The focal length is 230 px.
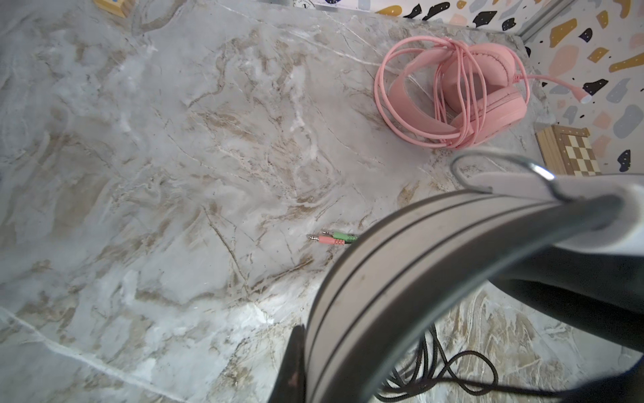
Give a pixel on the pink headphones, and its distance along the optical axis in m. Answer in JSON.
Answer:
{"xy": [480, 94], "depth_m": 0.329}

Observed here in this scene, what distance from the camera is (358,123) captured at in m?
0.351

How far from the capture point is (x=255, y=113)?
30.2 cm

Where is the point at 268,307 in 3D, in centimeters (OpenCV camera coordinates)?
(-5.5, 10.0, 25.3)

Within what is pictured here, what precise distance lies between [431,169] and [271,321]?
0.327m

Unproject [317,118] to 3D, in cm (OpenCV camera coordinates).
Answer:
(-0.1, -12.8, 33.0)

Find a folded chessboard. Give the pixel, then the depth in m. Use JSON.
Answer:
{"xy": [571, 153], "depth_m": 0.465}

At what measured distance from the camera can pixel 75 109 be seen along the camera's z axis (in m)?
0.239

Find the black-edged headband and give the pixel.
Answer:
(401, 279)

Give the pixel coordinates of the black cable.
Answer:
(453, 369)

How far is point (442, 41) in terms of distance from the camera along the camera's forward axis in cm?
37.1

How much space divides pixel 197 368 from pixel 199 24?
39.1cm

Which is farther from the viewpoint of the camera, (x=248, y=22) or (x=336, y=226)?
(x=248, y=22)

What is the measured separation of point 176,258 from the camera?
0.237m

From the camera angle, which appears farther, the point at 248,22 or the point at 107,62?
the point at 248,22

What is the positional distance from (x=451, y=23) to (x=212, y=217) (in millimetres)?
649

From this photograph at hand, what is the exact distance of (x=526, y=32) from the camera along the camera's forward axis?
23.35 inches

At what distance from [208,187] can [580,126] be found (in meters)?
0.836

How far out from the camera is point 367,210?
32.2 centimetres

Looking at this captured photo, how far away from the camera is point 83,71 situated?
25.0 cm
